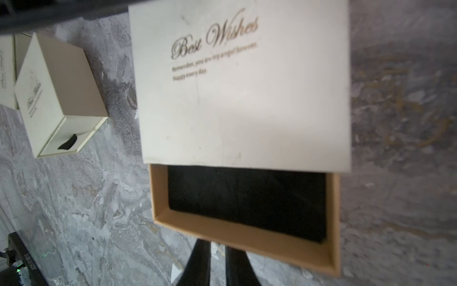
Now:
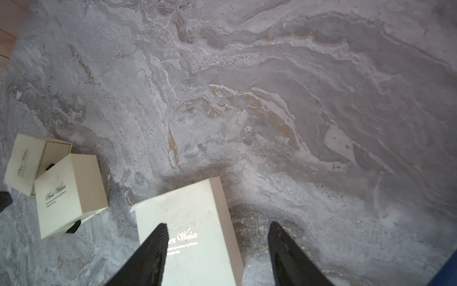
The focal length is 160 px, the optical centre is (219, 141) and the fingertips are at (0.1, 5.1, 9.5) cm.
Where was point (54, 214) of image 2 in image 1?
[38, 125]
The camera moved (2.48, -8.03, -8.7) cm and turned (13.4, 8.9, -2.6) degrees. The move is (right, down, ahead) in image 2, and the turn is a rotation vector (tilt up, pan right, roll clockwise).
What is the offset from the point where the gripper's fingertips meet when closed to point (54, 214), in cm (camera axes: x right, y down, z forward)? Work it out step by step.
Same point in image 1: (38, 125)
Lens distortion: small
Corrected for the turn = (38, 125) rotated by (-13.4, -8.9, 2.6) degrees = (-30, 153)
Shift in x = -30 − 54 = -84 px
Pixels from centre = -30 − 219 = -249 px
Depth = (focal length × move right − pixels from centre × move ahead) ÷ shift = (160 × 2.48 − (-249) × (-8.7)) ÷ (-84) = (396.8 − 2166.3) ÷ (-84) = -1769.5 ÷ (-84) = 21.1 cm
Right of the camera ≈ -21.8 cm
Down from the camera ≈ 9.1 cm
Offset = (right, down, depth) − fingertips = (-21.8, 9.1, 21.1) − (0.1, 5.1, 9.5) = (-21.9, 4.0, 11.6) cm
Is that point where the fingertips would close? no
